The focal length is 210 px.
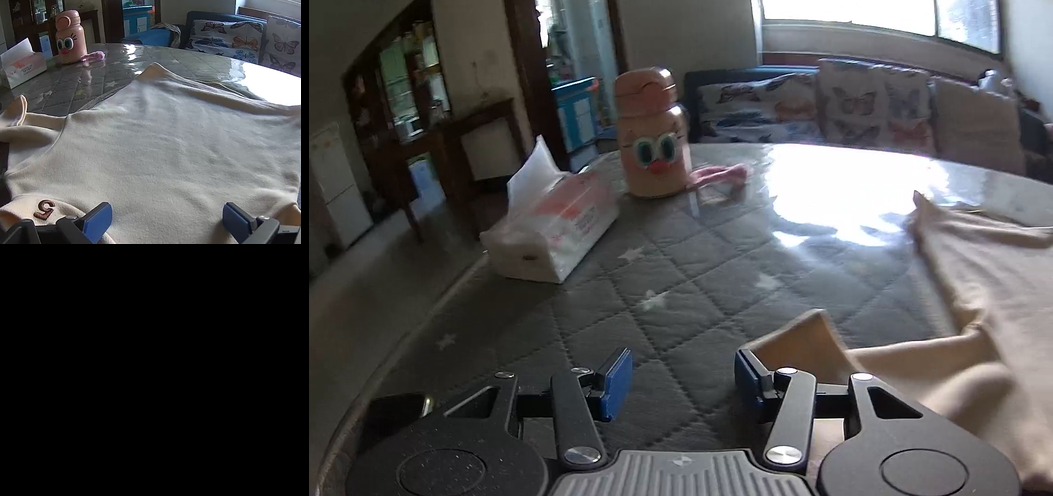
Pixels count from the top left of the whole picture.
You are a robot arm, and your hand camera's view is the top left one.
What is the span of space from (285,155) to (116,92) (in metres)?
0.26

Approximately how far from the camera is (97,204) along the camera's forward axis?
161 millimetres

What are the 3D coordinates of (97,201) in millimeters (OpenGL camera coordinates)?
(-45, -65, -164)

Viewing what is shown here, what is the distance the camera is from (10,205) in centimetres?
13.0

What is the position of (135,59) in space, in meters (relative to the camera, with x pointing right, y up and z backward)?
(-0.037, 0.157, -0.510)

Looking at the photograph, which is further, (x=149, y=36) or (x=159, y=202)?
(x=149, y=36)

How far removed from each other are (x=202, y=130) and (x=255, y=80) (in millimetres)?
221

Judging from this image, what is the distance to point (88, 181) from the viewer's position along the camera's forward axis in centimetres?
18.5

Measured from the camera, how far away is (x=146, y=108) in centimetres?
29.7

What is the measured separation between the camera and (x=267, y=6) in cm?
185.0

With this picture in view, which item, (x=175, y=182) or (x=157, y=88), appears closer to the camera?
(x=175, y=182)

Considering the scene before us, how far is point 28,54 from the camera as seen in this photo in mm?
503

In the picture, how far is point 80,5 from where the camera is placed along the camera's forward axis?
2.58m

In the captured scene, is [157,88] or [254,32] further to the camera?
[254,32]

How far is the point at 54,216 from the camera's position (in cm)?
14.1

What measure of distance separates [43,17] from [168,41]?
362.8 cm

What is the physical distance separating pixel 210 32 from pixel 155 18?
0.79 meters
